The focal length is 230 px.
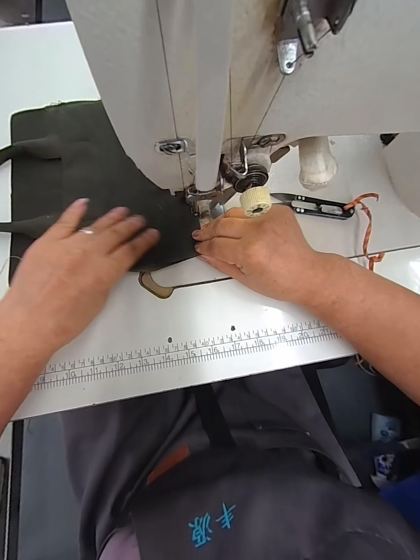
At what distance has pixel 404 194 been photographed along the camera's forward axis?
291 mm

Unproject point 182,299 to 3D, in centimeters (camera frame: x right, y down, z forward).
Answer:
(-3.1, 2.2, 26.3)

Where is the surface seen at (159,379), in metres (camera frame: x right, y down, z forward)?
(-0.052, 0.104, 0.243)

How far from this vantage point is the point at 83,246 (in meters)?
0.20

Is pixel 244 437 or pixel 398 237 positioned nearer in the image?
pixel 398 237

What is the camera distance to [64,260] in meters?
0.19

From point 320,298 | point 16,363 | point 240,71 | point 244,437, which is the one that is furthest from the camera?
point 244,437

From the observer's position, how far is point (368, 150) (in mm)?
311

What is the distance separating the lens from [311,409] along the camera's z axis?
0.39m

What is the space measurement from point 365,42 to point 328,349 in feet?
0.80

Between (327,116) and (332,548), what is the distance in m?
0.26

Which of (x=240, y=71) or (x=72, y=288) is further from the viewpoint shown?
(x=72, y=288)

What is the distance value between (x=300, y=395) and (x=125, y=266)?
354 mm

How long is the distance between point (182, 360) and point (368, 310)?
18.6cm

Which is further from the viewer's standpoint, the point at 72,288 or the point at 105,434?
the point at 105,434

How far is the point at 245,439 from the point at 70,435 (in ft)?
0.81

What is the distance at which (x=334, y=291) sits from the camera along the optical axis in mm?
214

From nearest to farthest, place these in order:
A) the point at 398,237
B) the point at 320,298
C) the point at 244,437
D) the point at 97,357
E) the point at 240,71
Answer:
the point at 240,71
the point at 320,298
the point at 97,357
the point at 398,237
the point at 244,437

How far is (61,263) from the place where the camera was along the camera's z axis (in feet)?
0.63

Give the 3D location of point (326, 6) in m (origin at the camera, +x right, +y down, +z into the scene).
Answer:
(0.040, -0.093, 0.079)

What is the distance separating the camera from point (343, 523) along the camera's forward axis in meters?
0.17

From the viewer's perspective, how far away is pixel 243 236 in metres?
0.21

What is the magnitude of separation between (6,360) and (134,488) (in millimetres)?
279
